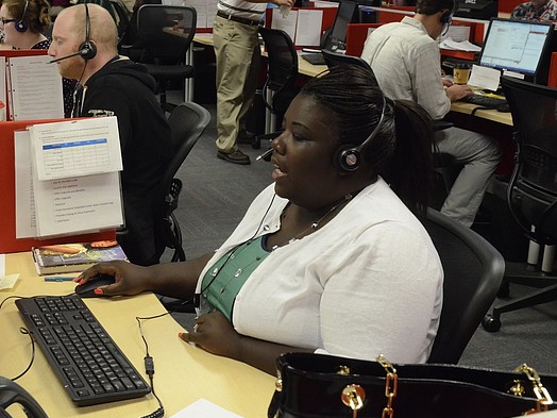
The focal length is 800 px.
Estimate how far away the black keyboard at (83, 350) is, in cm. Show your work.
Endpoints: (35, 296), (116, 401)
Actual size ≈ 25.2 cm
Apparent size = √((116 − 35)² + (401 − 296)²) = 133 px
Distance from the camera = focal length × actual size / apparent size = 800 × 25.2 / 133 = 151.6 cm
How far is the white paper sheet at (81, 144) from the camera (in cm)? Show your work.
Endpoints: (33, 153), (120, 141)
Actual size ≈ 21.9 cm
Apparent size = √((120 − 33)² + (153 − 141)²) = 88 px
Distance from the camera = focal length × actual size / apparent size = 800 × 21.9 / 88 = 199.1 cm
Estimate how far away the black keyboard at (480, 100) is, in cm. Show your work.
Endpoints: (466, 96), (504, 105)
Actual size ≈ 19.7 cm
Apparent size = √((504 − 466)² + (105 − 96)²) = 39 px
Distance from the camera = focal length × actual size / apparent size = 800 × 19.7 / 39 = 404.1 cm
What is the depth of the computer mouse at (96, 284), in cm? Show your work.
Endpoints: (77, 295), (113, 277)
Actual size ≈ 9.1 cm
Apparent size = √((113 − 77)² + (295 − 277)²) = 40 px
Distance from the camera = focal length × actual size / apparent size = 800 × 9.1 / 40 = 182.0 cm
